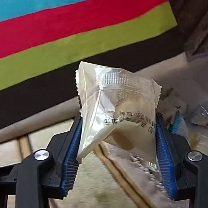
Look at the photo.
- the striped cushion located at (120,202) depth estimate: 138 mm
- the spot at (13,136) range from camera: 186 mm
- depth offset the spot at (30,72) relative to the spot at (133,102): 116 mm
- camera range gap the spot at (89,40) over the spot at (165,161): 178 mm
- measured depth of the spot at (22,30): 241 mm
- the spot at (47,32) distance to camera: 249 mm
